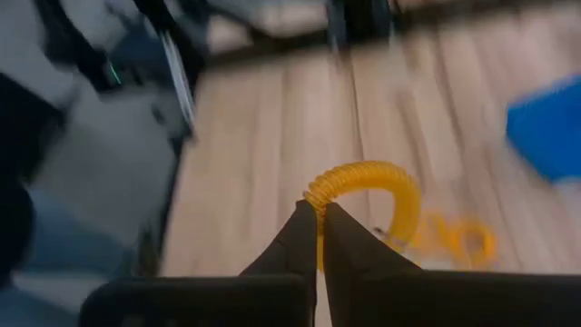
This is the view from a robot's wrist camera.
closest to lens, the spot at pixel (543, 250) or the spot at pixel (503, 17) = the spot at pixel (543, 250)
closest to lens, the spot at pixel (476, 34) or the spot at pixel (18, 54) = the spot at pixel (476, 34)
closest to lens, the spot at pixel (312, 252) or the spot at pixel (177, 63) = the spot at pixel (312, 252)
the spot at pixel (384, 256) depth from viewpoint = 0.066 meters
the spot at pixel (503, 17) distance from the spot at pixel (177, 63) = 0.620 meters
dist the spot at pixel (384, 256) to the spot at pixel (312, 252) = 0.016 meters
